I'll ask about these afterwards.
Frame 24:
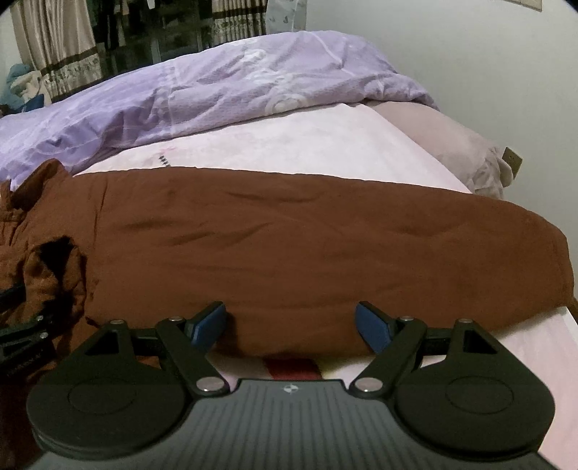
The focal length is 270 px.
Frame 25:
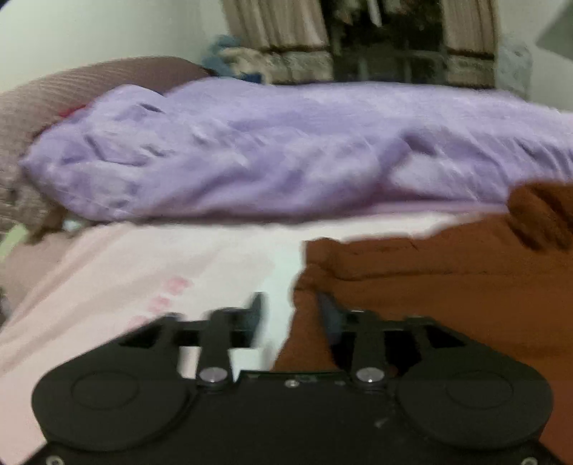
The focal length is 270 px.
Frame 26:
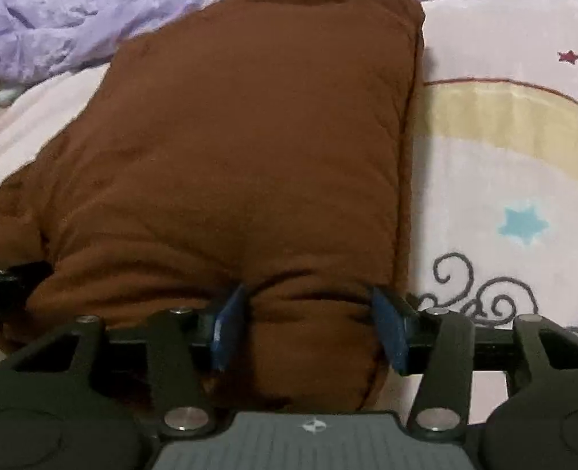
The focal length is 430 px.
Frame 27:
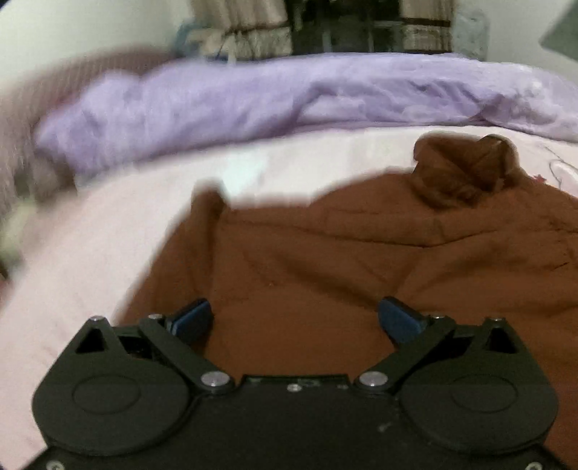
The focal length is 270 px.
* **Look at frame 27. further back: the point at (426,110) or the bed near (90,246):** point at (426,110)
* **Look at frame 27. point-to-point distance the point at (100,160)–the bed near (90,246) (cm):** 34.6
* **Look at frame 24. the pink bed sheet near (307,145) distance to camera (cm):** 31.4
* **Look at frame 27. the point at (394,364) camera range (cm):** 6.6
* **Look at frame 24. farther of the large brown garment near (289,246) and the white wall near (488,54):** white wall
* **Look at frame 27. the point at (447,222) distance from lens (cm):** 18.0
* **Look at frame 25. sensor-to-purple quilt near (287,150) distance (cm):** 32.3
